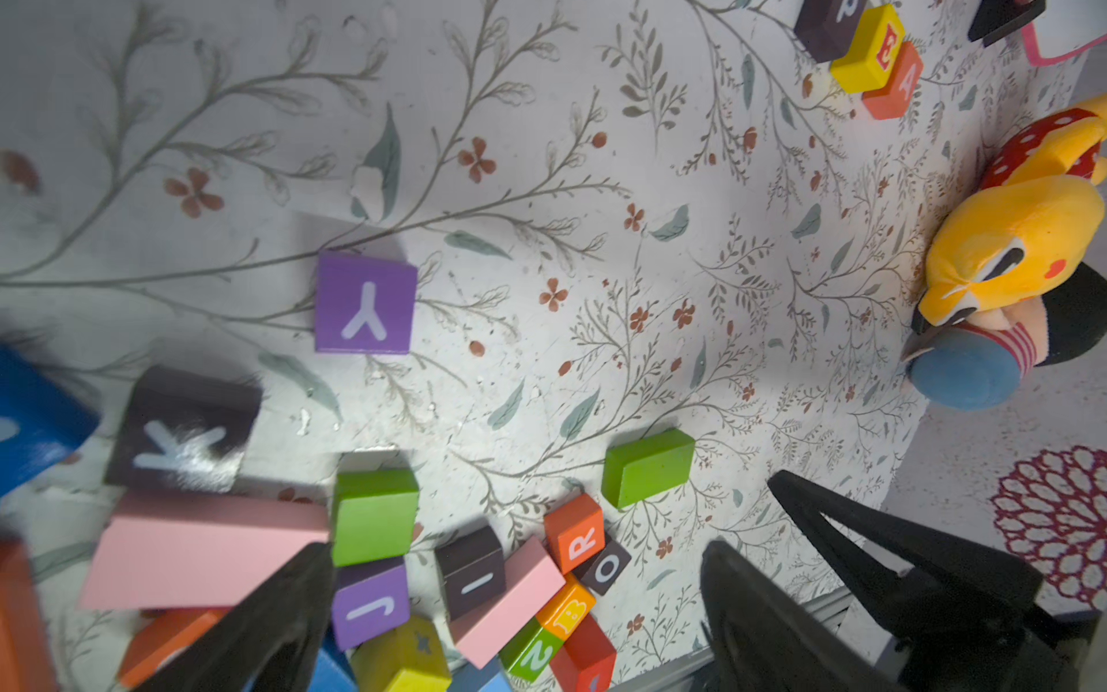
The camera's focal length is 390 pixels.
### If the green block at <647, 467> and the cube at <470, 560> were accidentally swapped, on which side of the cube at <470, 560> would the green block at <647, 467> then be, right or left?
Left.

### After the green block at <647, 467> and the cube at <470, 560> trade places, the green block at <647, 467> ends up on which side of where it started in the image, left or right?
Left.

